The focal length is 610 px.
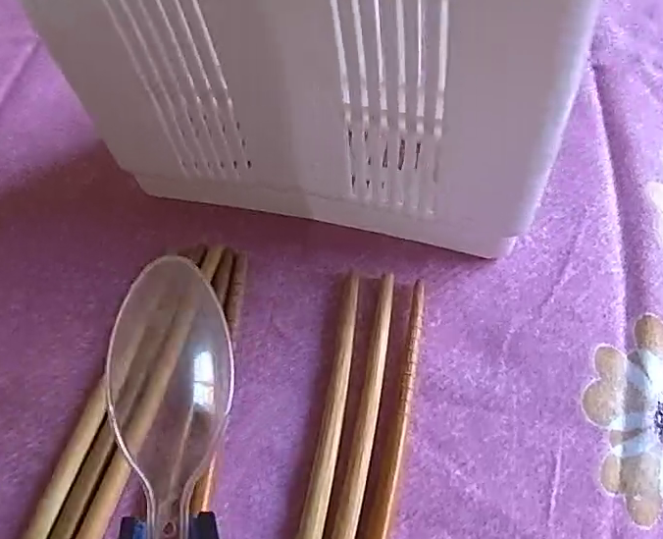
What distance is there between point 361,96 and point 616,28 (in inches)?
7.65

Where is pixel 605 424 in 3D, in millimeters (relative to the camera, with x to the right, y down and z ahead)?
(84, 40, 164)

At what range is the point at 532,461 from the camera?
0.159 meters

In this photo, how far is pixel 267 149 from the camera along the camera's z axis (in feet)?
0.557

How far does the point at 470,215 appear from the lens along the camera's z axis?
173mm

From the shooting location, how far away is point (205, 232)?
0.203 metres

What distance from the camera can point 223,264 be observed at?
0.634 ft

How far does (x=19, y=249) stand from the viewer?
0.674 feet

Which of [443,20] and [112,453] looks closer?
[443,20]

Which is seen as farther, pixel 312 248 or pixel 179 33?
pixel 312 248

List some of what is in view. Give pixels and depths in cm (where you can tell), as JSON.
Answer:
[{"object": "clear spoon", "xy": [173, 374]}, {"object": "chopsticks", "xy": [359, 433], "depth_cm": 16.2}]

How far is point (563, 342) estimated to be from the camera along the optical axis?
176mm

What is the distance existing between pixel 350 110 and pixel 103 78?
0.068 metres

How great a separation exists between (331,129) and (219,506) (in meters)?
0.106

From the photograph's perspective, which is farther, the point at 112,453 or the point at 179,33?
the point at 112,453

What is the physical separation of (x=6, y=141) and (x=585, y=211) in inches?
9.28

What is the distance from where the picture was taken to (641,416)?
164 mm

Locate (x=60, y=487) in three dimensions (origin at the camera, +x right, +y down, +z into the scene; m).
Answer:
(-0.078, 0.063, 0.155)
